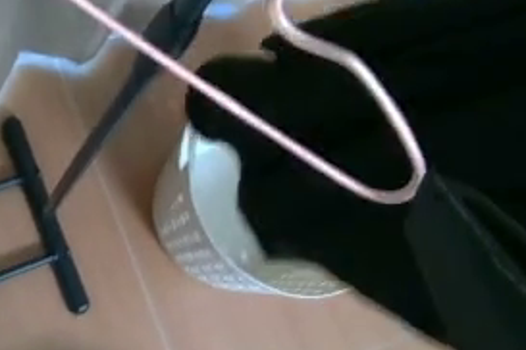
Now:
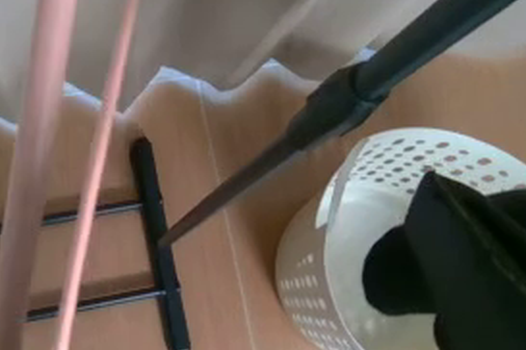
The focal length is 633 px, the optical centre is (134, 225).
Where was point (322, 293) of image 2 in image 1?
[195, 225]
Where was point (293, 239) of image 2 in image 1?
[166, 186]
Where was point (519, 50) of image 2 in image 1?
out of view
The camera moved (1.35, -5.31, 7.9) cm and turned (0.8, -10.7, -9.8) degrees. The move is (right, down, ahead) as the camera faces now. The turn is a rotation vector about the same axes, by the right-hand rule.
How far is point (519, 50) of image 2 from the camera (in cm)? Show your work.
Same point in image 1: out of view, so can't triangulate
Depth ≈ 134.0 cm
